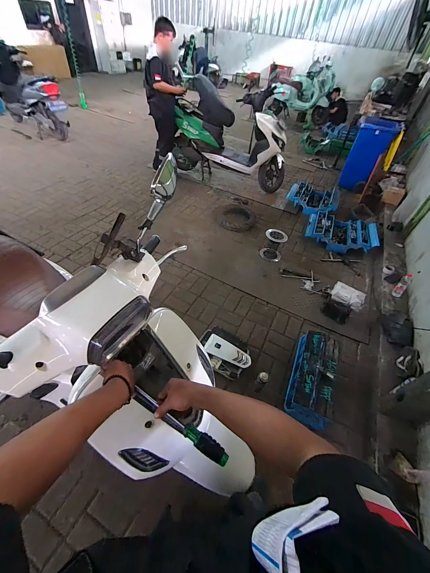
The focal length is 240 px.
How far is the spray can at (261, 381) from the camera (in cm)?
141.0
